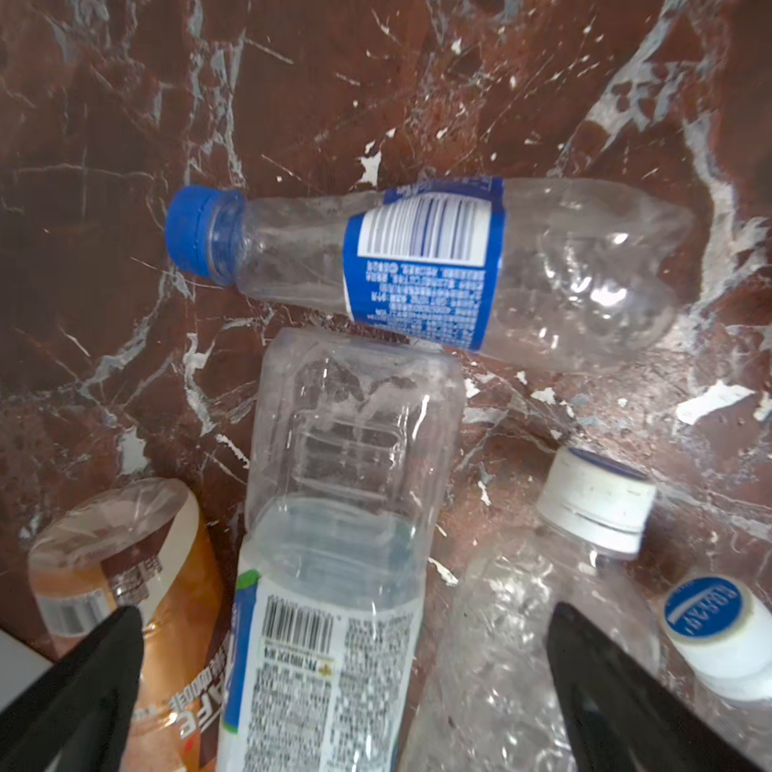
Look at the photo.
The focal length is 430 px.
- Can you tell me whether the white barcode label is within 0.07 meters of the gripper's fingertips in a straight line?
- yes
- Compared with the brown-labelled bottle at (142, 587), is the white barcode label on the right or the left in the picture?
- right
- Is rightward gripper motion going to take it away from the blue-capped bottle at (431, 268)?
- no
